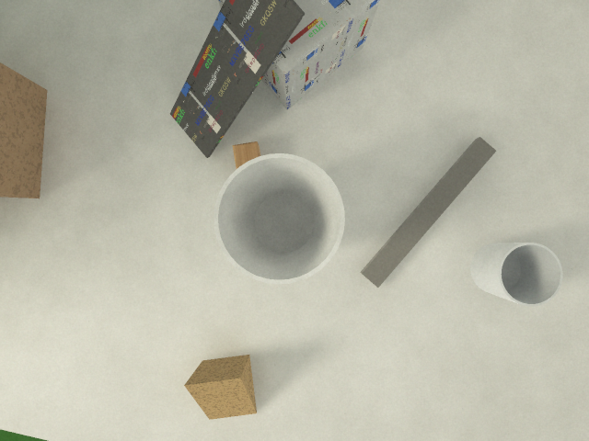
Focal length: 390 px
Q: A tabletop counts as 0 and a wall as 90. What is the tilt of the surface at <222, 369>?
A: 90°
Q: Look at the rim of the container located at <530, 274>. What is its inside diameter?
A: 4.8 cm
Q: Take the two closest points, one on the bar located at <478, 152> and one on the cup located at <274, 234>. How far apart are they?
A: 5.4 cm
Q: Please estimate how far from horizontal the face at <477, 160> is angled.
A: 0°
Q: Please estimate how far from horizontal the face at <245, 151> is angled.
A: 0°
